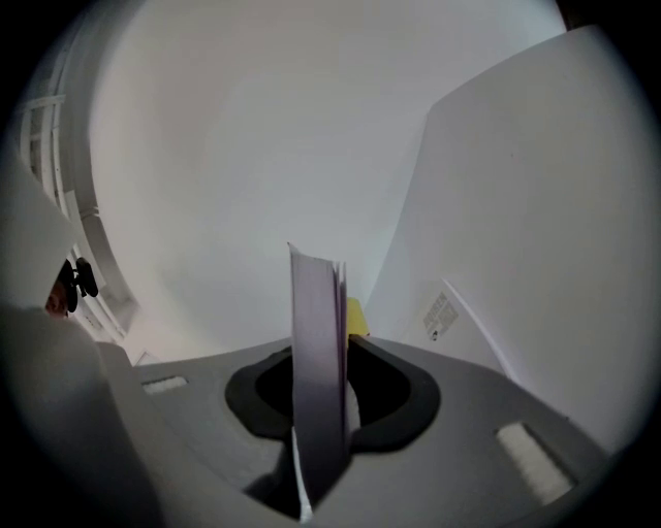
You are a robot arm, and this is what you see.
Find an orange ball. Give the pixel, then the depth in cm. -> Not in view.
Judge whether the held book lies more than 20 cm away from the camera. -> No.
